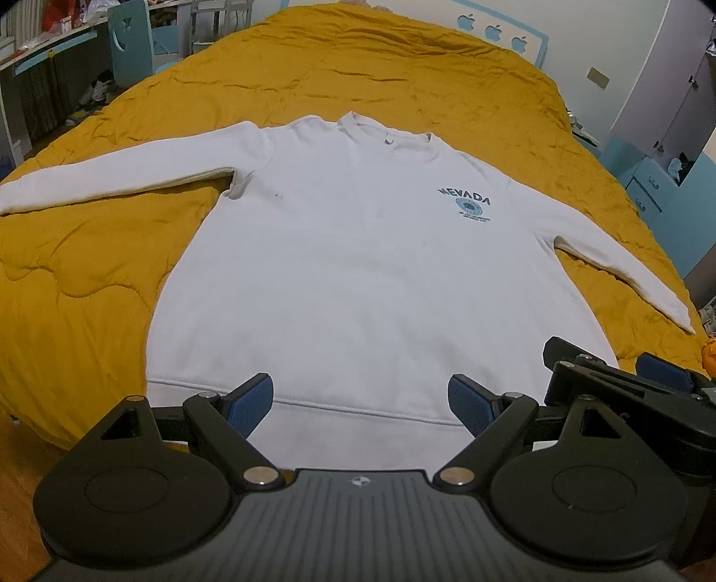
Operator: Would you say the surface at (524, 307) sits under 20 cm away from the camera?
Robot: no
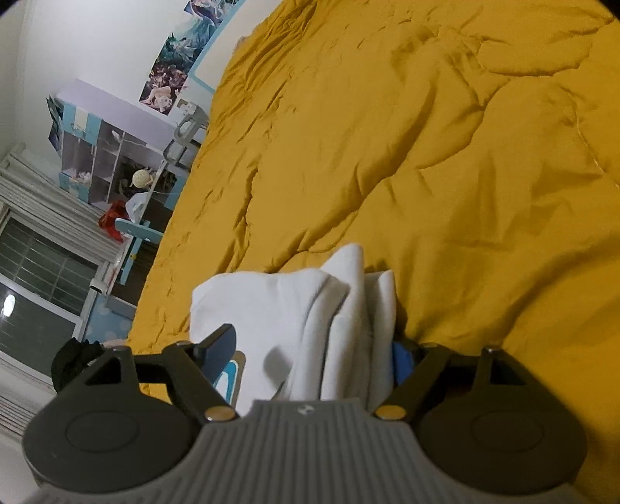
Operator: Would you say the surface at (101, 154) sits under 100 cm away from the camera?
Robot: no
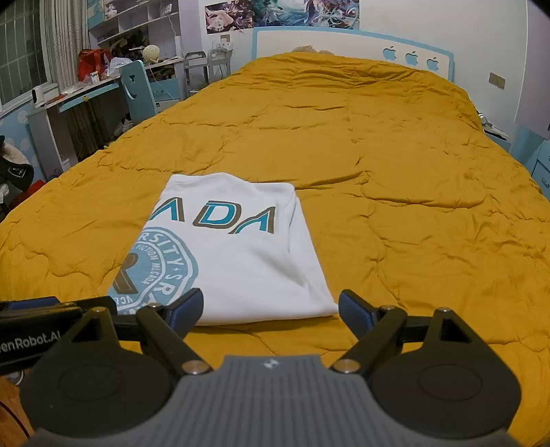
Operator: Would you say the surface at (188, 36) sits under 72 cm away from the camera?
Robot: no
